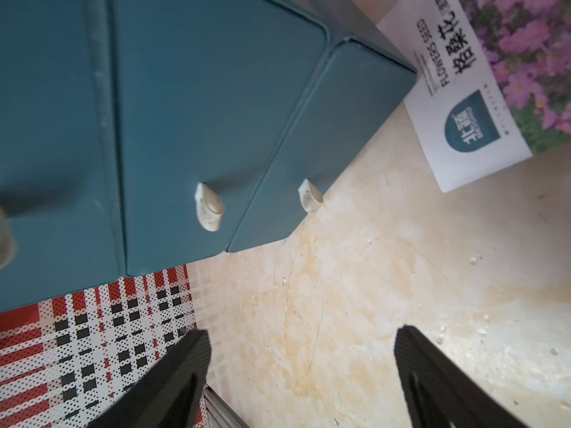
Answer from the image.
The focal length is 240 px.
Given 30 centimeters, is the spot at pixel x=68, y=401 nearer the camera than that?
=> no
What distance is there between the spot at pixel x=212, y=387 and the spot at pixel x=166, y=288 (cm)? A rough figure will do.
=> Approximately 28 centimeters.
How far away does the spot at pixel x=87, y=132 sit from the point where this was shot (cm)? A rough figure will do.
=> It's about 8 centimeters away.
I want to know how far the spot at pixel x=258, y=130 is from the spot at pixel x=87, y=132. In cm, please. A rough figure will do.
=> Looks like 6 centimeters.
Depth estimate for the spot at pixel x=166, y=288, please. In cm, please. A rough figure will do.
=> That's 72 centimeters.
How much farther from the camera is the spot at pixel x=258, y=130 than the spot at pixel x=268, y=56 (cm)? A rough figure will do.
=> The spot at pixel x=258, y=130 sits 3 centimeters further back.
